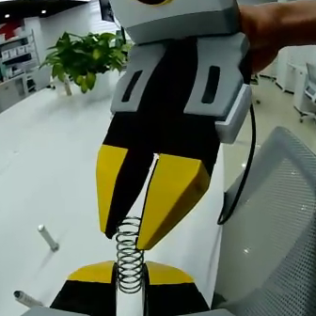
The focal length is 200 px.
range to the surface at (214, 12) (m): 0.086
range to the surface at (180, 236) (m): 0.291
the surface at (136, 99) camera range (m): 0.112
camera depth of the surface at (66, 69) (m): 0.682
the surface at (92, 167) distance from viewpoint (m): 0.436
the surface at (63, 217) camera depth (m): 0.318
